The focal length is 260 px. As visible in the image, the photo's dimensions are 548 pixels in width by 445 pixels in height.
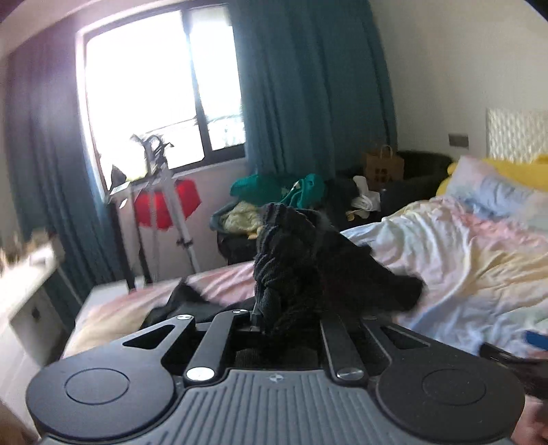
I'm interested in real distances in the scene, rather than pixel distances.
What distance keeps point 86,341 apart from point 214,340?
562 millimetres

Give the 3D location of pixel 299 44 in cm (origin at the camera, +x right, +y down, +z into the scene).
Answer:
(17.0, -148.3, 151.7)

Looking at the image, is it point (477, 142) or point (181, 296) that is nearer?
point (181, 296)

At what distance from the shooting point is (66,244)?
4.693ft

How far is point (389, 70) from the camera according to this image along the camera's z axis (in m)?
1.749

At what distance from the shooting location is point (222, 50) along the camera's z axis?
155.9 centimetres

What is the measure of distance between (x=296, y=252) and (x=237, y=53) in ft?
6.095

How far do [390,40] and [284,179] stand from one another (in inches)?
64.33

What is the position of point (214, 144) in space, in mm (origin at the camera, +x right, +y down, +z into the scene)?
(-478, -731, 1826)

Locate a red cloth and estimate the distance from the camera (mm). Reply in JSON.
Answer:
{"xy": [162, 206], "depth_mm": 1241}

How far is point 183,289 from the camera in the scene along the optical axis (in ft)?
1.718

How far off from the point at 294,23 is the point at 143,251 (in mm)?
1928

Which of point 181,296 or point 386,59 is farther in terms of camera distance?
point 386,59

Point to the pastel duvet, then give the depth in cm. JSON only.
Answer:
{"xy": [462, 260], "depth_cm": 52.2}

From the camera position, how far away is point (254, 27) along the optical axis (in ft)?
4.515

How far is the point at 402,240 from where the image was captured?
65.3 cm

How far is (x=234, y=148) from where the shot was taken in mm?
1805

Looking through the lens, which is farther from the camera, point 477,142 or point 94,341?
point 477,142

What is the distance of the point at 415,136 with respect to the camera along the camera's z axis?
1805 millimetres

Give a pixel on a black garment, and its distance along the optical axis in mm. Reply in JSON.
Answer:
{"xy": [291, 274], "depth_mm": 114}
